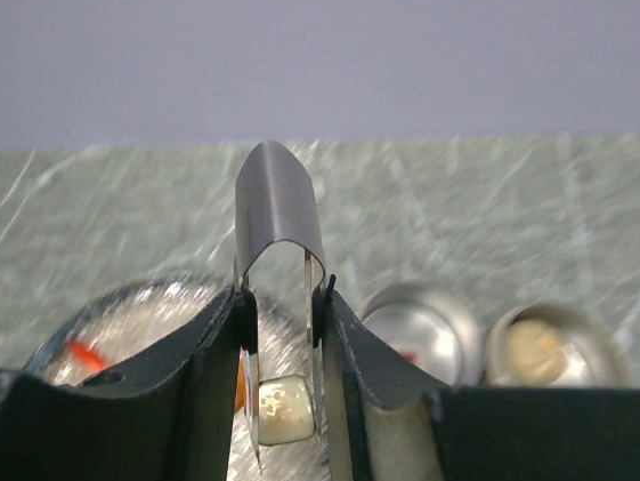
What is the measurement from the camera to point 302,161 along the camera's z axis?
0.533 m

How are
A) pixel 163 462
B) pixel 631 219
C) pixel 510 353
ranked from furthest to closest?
pixel 631 219 > pixel 510 353 > pixel 163 462

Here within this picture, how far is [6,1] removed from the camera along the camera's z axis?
37.8 centimetres

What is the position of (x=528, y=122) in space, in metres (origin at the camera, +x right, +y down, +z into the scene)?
(0.266, -0.150, 0.578)

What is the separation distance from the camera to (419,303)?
1.401 ft

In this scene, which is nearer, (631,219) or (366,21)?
(366,21)

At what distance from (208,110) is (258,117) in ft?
0.188

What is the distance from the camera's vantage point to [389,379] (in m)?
0.077

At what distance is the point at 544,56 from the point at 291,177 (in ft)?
1.539

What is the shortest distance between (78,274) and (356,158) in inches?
13.11

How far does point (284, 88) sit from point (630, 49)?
0.380 meters

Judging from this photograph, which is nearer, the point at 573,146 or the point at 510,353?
the point at 510,353

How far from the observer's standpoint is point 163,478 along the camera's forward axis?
6.4 centimetres

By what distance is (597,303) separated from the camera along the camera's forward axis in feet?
1.562

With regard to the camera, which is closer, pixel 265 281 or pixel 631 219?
pixel 265 281

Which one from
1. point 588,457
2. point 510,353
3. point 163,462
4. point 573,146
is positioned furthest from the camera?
point 573,146

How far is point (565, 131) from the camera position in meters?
0.598

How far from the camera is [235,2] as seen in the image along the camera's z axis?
1.324 ft

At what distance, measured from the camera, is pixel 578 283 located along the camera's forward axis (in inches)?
19.12

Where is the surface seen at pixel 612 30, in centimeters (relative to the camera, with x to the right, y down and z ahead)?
(30.5, -21.9, 47.7)

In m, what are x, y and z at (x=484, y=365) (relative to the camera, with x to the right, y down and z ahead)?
(0.140, 0.106, 0.384)

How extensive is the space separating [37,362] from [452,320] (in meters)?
0.369

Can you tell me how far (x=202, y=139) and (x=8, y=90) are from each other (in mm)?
204
